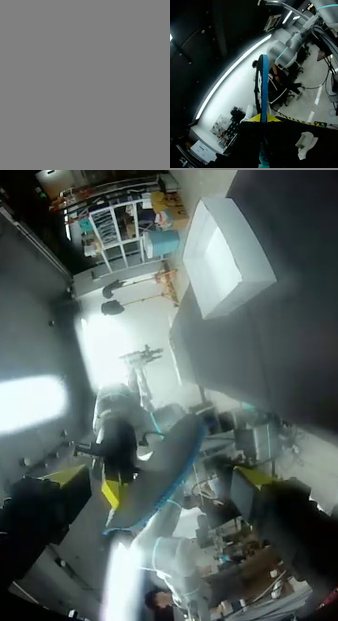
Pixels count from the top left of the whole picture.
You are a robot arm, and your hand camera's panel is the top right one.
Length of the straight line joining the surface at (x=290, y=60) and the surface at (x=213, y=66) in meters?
3.36 m
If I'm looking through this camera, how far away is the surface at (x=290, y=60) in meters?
0.37 m
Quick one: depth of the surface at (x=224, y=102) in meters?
2.98 m
